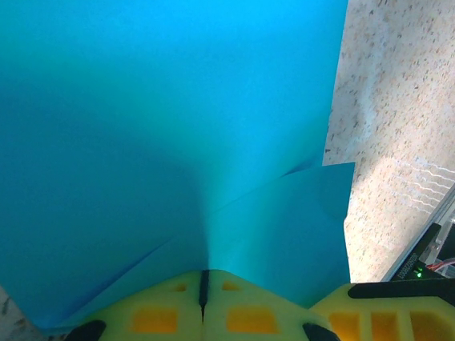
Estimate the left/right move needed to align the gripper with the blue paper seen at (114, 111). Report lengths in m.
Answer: Left 0.016m.
